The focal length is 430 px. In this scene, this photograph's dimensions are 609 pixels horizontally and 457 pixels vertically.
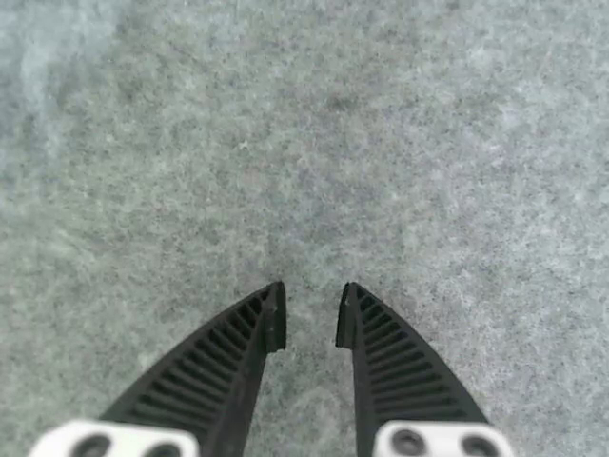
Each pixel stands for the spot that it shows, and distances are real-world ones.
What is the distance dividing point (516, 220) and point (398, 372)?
0.277 feet

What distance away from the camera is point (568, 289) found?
0.151 meters

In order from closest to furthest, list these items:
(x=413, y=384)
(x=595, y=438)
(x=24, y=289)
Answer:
(x=413, y=384) < (x=24, y=289) < (x=595, y=438)

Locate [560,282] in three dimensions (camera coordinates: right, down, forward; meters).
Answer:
(0.086, 0.019, 0.151)

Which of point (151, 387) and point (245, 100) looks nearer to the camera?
point (151, 387)

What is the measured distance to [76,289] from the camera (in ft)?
0.415

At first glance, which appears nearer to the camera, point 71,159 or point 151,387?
point 151,387

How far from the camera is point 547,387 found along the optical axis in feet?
0.479

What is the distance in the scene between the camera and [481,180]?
15.0cm

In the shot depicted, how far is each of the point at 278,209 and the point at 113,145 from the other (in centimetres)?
5.4

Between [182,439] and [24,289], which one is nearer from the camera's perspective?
[182,439]

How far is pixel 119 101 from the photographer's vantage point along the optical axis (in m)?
0.132

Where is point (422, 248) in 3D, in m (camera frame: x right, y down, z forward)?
(0.036, 0.007, 0.144)

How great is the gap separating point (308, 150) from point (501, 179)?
0.069 metres

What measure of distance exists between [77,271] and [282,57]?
0.092m

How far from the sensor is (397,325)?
11.0 centimetres

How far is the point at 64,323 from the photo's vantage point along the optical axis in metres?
0.125

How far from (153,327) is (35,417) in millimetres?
40

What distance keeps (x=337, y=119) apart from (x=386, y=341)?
75 millimetres

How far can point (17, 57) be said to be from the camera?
0.422 feet

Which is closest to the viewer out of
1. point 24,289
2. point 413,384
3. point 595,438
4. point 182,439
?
point 182,439

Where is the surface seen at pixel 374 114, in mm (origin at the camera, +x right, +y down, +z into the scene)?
(20, -39, 145)

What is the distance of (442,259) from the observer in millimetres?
145
